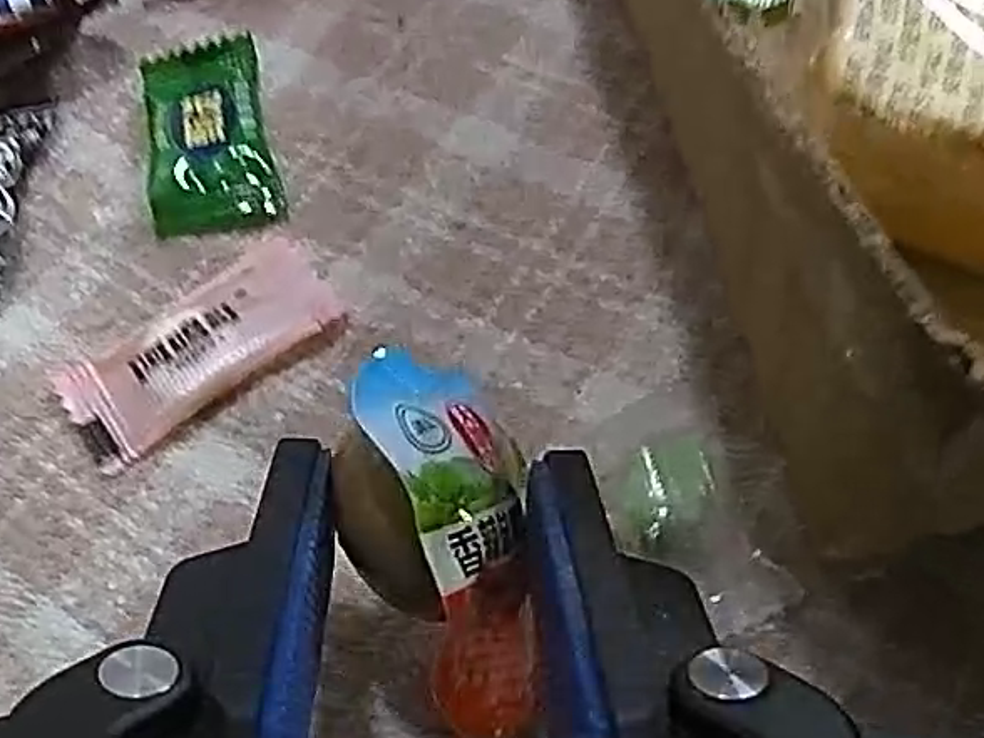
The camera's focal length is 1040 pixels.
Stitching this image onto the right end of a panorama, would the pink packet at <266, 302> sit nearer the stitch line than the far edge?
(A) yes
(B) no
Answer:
(A)
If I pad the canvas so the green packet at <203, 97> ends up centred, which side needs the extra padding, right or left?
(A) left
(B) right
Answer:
(A)
